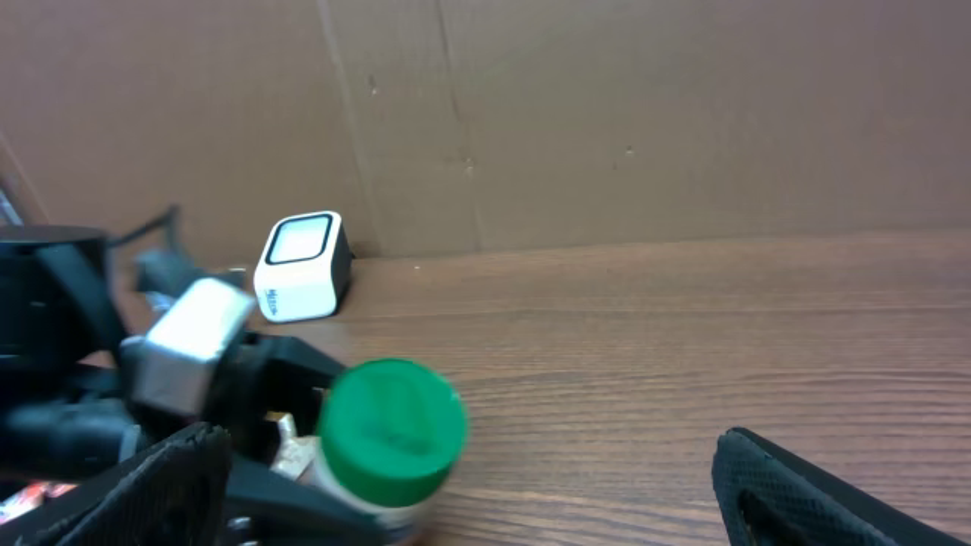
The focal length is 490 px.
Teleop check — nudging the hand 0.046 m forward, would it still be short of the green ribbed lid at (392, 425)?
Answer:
Yes
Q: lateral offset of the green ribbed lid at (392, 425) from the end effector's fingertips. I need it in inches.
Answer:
Left by 1.6 in
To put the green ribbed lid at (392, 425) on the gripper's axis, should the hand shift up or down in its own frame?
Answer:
Down
